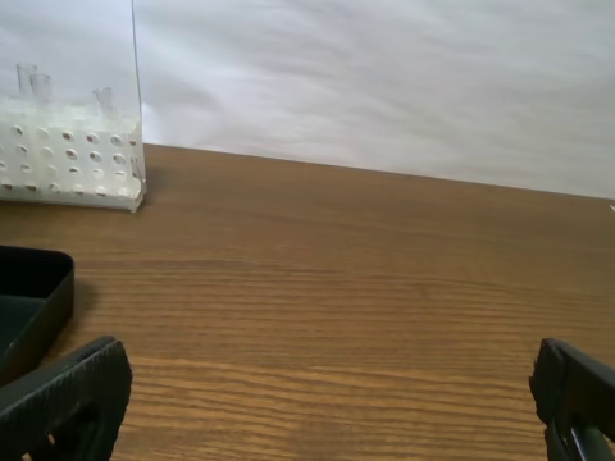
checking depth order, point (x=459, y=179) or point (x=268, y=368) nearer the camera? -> Point (x=268, y=368)
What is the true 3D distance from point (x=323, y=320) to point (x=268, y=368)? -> 6.9 centimetres
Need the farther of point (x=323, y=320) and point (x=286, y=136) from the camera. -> Point (x=286, y=136)
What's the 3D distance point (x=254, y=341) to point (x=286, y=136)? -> 36.6 centimetres
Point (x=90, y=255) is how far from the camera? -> 39.4 centimetres
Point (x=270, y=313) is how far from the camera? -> 35.8 centimetres
